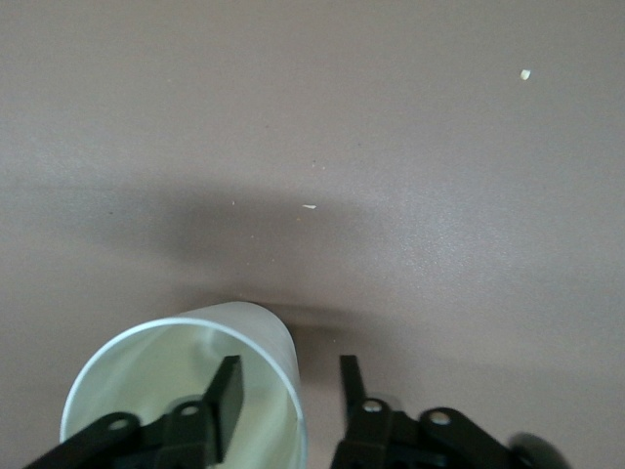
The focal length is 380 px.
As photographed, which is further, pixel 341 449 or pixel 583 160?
pixel 583 160

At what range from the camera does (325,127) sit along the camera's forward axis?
19.0cm

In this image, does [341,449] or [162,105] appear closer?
[341,449]

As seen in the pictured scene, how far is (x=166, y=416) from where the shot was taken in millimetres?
118

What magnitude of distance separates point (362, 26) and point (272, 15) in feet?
0.15

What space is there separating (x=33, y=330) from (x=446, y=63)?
0.831 feet

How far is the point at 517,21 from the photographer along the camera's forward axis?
0.611ft

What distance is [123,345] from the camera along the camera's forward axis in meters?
0.13

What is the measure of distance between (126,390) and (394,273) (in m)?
0.13

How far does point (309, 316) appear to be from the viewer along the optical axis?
192 millimetres

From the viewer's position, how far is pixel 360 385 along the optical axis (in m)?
0.13

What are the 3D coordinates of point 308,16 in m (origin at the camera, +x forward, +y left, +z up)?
(0.190, 0.003, 0.111)

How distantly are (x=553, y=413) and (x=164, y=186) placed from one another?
0.748ft

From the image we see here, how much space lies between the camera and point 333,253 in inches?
7.51

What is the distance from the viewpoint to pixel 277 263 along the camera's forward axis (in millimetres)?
192

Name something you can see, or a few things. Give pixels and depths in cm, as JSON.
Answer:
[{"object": "cup", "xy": [186, 391], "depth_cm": 17.9}]

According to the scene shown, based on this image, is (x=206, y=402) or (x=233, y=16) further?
(x=233, y=16)

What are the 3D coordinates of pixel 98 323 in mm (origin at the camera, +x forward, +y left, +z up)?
(195, 113, -46)
